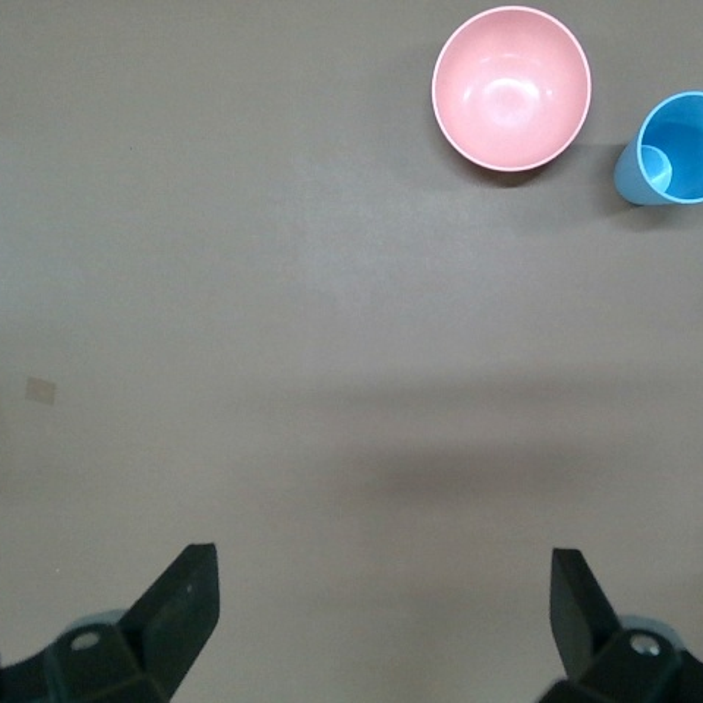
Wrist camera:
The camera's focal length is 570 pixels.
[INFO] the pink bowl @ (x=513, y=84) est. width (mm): 133
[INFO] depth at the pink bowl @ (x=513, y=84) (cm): 51.6
